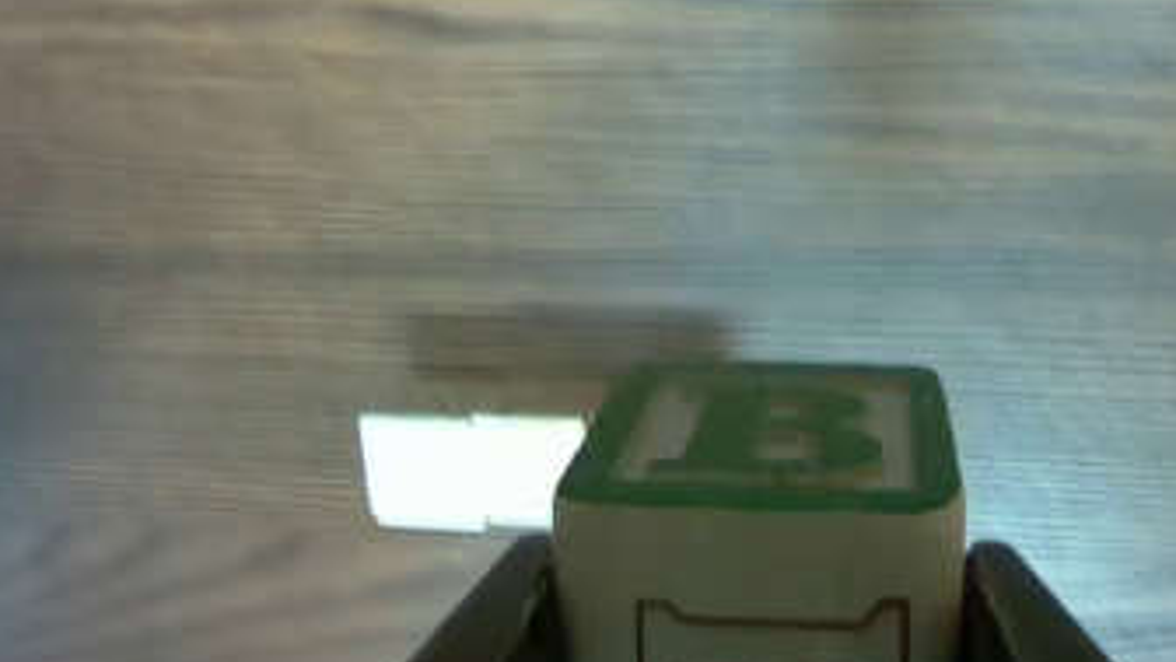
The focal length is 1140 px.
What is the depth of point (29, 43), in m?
0.31
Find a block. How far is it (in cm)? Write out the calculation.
Position in the image: (757, 506)
Endpoints: (561, 593), (960, 593)
Apparent size = 960 - 561 = 399 px
Physical size ≈ 2.9 cm
Depth = focal length * physical size / apparent size = 1140 * 2.9 / 399 = 8.3 cm
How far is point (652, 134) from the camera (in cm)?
29.4
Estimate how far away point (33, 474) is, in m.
0.35
